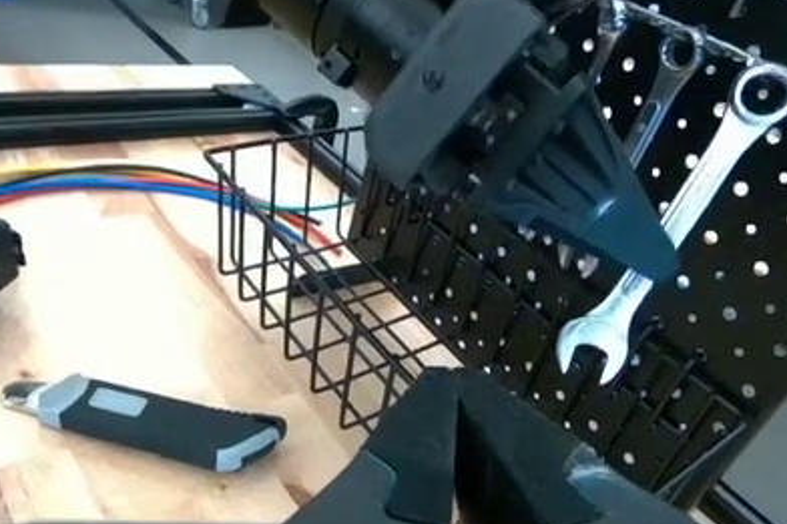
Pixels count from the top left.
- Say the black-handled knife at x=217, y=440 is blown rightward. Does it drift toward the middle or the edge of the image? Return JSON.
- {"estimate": "the middle"}
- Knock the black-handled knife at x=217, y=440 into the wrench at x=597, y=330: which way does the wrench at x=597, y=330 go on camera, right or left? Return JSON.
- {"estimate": "right"}
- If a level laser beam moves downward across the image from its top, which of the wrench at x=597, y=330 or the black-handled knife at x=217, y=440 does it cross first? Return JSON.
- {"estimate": "the wrench"}
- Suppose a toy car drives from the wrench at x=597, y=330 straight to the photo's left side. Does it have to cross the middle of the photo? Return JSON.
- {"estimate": "yes"}
